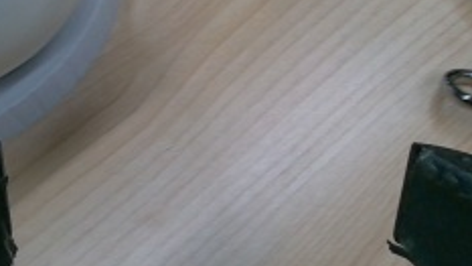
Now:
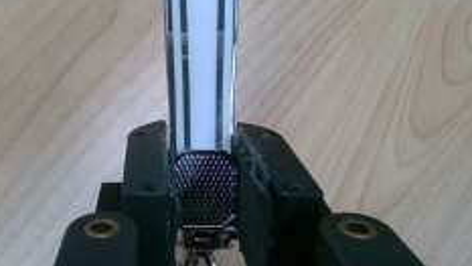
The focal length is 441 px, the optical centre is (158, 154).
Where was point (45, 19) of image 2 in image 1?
out of view
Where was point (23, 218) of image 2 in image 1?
[304, 27]
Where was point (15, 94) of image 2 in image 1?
out of view
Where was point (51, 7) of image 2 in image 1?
out of view
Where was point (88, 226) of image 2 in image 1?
on the gripper
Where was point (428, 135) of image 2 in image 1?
out of view
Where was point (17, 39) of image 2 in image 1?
out of view
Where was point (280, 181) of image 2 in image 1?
on the gripper
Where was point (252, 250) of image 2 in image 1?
on the gripper
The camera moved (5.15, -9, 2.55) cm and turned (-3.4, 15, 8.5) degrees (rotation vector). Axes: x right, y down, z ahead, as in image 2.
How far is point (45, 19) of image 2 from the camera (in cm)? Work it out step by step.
Match in image 1: out of view, so can't triangulate
Estimated depth ≈ 18.8 cm
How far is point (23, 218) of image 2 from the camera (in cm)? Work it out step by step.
Match in image 1: (304, 27)
Lens distortion: small
Without the rotation = (304, 27) rotated by (3.4, -15, -8.5) degrees = (164, -7)
Parallax in y = -7 - 218 = -225 px
Pixels from centre = -7 - 154 = -161 px
Depth = (focal length * move down - pixels from centre * move ahead) / parallax = (441 * (-9) - (-161) * 2.55) / (-225) = (-3969 - (-410.55)) / (-225) = -3558.45 / (-225) = 15.8 cm
